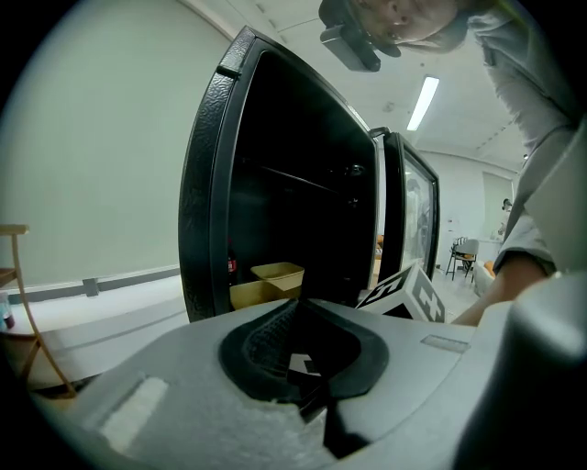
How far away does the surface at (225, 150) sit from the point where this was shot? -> 8.8 cm.
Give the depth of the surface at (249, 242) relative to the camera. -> 44.6 cm.
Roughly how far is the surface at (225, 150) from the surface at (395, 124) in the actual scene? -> 340.5 cm.
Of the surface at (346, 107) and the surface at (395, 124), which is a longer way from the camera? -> The surface at (395, 124).
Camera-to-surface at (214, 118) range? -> 7.8 cm.
